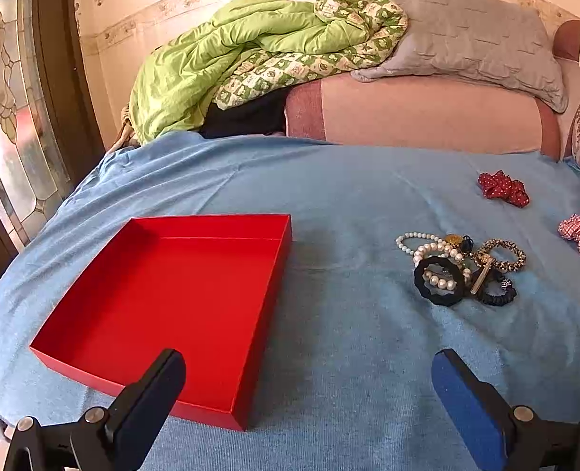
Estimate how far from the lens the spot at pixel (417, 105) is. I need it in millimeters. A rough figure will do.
Around 627 mm
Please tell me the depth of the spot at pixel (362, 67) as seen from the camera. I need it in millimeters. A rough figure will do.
Around 639 mm
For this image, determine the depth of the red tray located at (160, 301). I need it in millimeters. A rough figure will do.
Around 280 mm
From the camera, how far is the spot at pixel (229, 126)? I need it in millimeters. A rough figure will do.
Around 763 mm
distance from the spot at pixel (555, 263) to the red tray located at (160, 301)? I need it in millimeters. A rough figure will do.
Around 482 mm
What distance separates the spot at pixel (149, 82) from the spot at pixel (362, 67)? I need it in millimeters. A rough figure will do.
Around 609 mm
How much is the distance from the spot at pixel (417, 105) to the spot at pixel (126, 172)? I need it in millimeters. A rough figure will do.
Around 724 mm
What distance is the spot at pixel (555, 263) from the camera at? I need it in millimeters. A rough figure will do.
Around 259 mm
